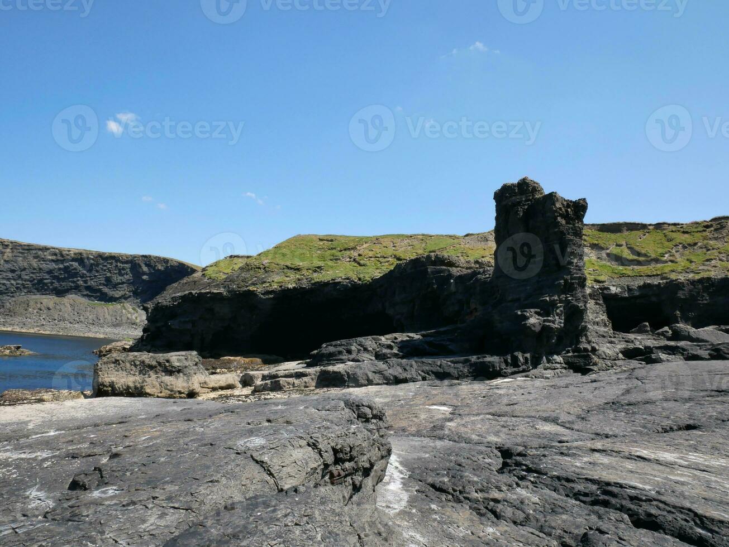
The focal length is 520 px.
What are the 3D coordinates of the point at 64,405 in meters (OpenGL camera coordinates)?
(-5.52, -2.43, -9.54)

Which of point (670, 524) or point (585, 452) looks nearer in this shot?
point (670, 524)

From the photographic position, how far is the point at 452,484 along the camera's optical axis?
707 centimetres

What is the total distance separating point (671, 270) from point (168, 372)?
42014mm

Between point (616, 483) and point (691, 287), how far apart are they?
3837 cm

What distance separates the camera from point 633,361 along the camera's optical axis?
72.7 ft

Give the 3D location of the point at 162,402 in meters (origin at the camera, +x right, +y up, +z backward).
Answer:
(-4.01, -2.57, -10.29)

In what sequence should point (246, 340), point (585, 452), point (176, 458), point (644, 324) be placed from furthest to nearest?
1. point (246, 340)
2. point (644, 324)
3. point (585, 452)
4. point (176, 458)

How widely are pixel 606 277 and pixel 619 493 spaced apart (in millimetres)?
41436

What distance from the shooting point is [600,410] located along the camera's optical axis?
12.2 m

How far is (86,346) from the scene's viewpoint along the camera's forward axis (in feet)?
256

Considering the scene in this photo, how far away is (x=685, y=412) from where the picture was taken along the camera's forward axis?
11.1 meters

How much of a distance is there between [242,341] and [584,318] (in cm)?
3469

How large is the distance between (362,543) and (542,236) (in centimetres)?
2287

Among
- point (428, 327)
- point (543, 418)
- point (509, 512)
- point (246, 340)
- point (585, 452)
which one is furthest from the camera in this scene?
point (246, 340)

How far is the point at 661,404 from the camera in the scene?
12.1m

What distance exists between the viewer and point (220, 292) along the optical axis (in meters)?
49.8

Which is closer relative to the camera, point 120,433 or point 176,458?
point 176,458

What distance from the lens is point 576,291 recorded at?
24188mm

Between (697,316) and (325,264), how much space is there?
1271 inches

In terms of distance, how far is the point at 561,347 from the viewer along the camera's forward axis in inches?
921

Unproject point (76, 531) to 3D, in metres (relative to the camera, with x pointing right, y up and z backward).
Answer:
(-2.11, -1.89, -3.79)

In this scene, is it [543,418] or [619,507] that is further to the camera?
[543,418]
